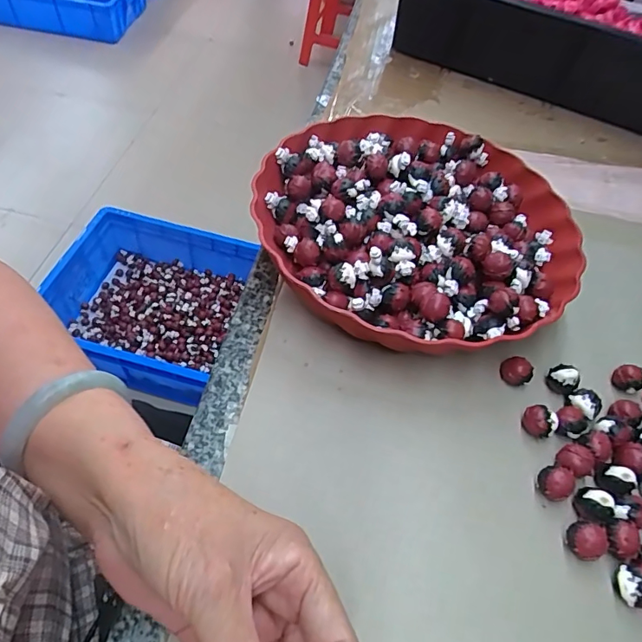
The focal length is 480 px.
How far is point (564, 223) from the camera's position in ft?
1.298

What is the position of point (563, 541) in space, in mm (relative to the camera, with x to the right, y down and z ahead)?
(139, 126, 277)

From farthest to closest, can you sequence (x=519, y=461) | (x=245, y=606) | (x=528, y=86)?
(x=528, y=86)
(x=519, y=461)
(x=245, y=606)

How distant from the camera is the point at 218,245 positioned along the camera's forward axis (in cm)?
123.9

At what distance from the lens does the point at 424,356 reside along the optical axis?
0.336m

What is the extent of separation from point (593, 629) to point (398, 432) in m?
0.140

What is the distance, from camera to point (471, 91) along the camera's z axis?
0.607 m

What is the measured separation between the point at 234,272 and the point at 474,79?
2.676ft

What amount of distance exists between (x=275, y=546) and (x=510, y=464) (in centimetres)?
17.4

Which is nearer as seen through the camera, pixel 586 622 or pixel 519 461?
pixel 586 622

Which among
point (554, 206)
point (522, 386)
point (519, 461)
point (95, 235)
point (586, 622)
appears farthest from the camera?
point (95, 235)

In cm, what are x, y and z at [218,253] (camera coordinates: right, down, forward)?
(-26.5, -17.5, 125.1)

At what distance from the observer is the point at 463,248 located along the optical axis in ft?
1.149

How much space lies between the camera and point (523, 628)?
25.0 cm

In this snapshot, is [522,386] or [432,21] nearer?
[522,386]

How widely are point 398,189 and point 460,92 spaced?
31.6cm

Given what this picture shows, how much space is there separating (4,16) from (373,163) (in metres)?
2.528

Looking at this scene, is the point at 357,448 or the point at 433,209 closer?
the point at 357,448

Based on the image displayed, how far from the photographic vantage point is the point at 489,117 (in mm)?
594

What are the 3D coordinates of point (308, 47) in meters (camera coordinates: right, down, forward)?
(-0.061, -1.264, 2.252)

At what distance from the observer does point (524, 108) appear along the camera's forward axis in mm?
613

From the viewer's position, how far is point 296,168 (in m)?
0.391

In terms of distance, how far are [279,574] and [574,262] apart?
30.5 centimetres
